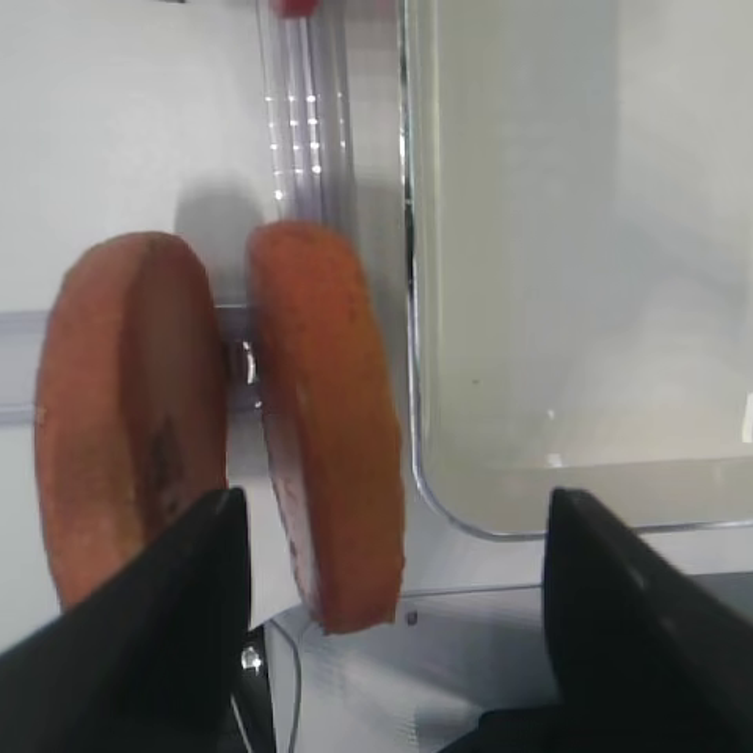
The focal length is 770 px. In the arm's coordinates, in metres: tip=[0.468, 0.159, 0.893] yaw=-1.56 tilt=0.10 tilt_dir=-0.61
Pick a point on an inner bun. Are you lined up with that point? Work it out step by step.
Inner bun: pixel (327, 421)
Going straight down, the gripper lands at: (392, 469)
Offset right in the image ≈ -0.011 m
Offset up in the image ≈ 0.009 m
Image right, in the arm's axes = (cos(yaw), sin(yaw)) = (cos(-1.56), sin(-1.56)) = (0.011, -1.000)
Image up, in the arm's axes = (-sin(yaw), cos(yaw)) = (1.000, 0.011)
Move = offset right × image right + offset up × image up = -0.011 × (0.011, -1.000) + 0.009 × (1.000, 0.011) = (0.009, 0.011) m
Goal = tip + move = (0.468, 0.159) + (0.009, 0.011) = (0.477, 0.170) m
Distance to move = √(0.009² + 0.011²) = 0.014 m
Lined up (within 0.02 m)? 0.014 < 0.02, so yes
